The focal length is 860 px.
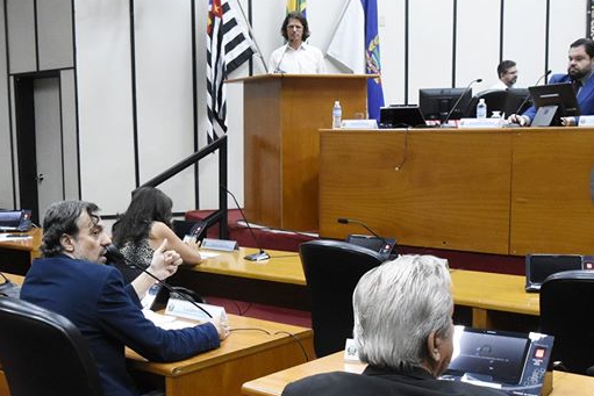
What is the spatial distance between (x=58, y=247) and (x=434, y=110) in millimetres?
3957

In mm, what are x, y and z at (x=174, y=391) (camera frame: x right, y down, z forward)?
(-387, 617, 2681)

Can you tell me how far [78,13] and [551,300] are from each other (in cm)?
623

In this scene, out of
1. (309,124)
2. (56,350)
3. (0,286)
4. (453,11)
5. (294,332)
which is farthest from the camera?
(453,11)

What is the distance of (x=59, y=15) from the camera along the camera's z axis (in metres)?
8.21

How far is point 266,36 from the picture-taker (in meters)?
8.84

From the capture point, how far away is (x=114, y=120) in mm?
8202

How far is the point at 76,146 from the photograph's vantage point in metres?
8.13

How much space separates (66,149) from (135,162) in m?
0.70

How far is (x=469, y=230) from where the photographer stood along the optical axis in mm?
4842

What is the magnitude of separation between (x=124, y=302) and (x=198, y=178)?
5.92 m

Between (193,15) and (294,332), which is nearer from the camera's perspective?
(294,332)

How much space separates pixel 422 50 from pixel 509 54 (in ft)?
3.82

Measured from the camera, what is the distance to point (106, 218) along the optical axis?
27.1 feet

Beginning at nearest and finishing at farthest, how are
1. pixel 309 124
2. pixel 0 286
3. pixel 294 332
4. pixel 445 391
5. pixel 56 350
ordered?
pixel 445 391, pixel 56 350, pixel 294 332, pixel 0 286, pixel 309 124

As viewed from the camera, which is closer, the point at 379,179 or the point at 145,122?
the point at 379,179

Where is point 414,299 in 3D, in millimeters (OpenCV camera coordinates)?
(225, 196, 1667)

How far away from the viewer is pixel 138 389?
2.94 metres

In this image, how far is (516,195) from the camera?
15.3 ft

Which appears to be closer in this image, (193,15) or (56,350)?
(56,350)

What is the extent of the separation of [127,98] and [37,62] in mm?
1064

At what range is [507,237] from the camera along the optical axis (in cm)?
471

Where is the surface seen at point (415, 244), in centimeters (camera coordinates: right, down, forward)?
(69, 27, 505)
